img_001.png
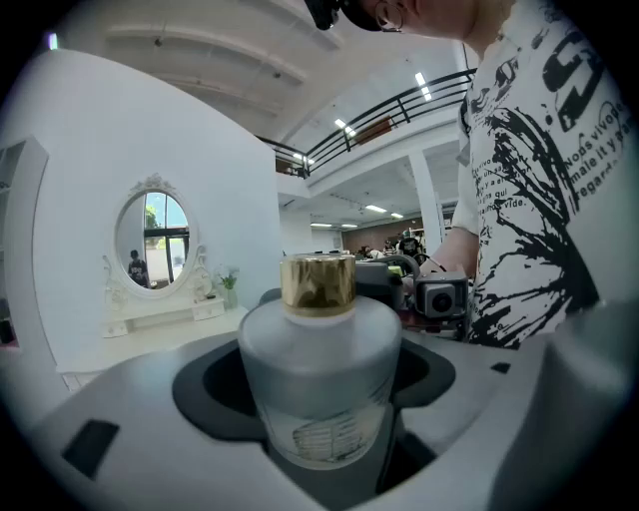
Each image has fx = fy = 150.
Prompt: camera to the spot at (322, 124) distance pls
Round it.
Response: About 3.0m.

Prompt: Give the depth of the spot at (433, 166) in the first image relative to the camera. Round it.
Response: I'd say 2.2m.

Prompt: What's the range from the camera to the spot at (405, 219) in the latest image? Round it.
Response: That's 4.5m.

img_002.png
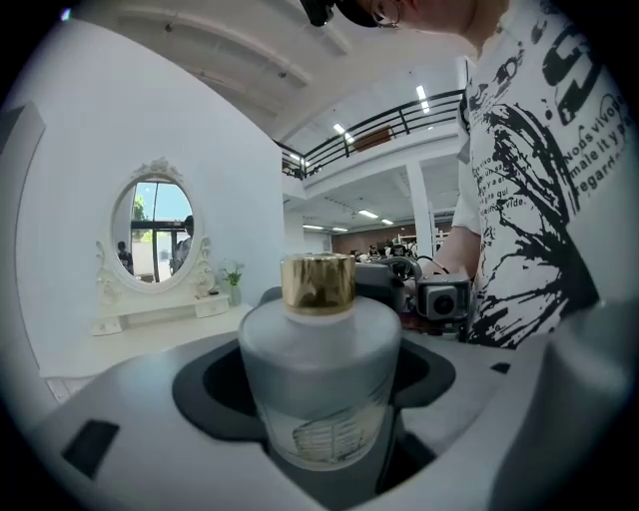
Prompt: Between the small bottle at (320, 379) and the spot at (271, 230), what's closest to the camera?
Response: Going with the small bottle at (320, 379).

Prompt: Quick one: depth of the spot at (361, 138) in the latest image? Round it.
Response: I'd estimate 2.6m.

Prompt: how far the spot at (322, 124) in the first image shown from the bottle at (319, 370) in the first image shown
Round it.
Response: ~4.4m

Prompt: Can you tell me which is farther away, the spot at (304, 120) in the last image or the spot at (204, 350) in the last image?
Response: Farther: the spot at (304, 120) in the last image

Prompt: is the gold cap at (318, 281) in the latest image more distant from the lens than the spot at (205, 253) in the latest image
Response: No

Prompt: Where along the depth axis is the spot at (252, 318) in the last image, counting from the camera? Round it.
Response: 0.1m.

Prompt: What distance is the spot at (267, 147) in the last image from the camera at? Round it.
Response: The spot at (267, 147) in the last image sits about 1.1m away.

